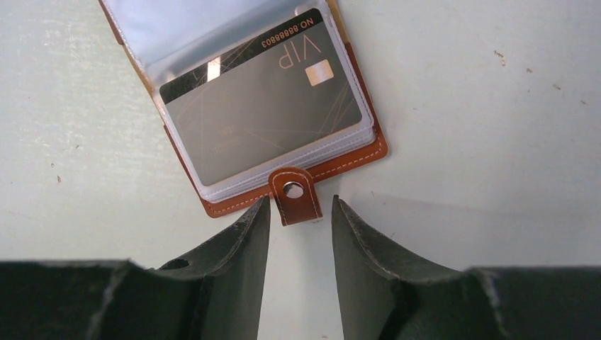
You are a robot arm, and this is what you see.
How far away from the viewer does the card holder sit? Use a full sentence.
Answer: From where the picture was taken, the card holder is about 151 mm away.
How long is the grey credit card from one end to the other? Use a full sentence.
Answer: Along its longest axis, the grey credit card measures 84 mm.
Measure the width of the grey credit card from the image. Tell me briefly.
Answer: In reality, the grey credit card is 53 mm wide.
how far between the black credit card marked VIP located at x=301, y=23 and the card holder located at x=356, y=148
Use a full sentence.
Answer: Going straight from the black credit card marked VIP located at x=301, y=23 to the card holder located at x=356, y=148 covers 62 mm.
